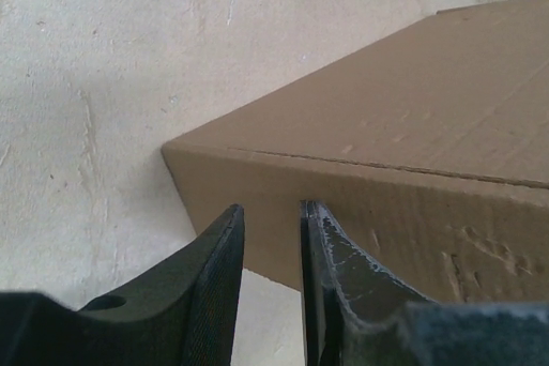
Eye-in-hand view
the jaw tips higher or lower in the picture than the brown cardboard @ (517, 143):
lower
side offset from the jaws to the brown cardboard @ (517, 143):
right: 65 millimetres
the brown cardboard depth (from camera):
121 millimetres
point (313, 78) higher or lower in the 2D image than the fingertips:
higher
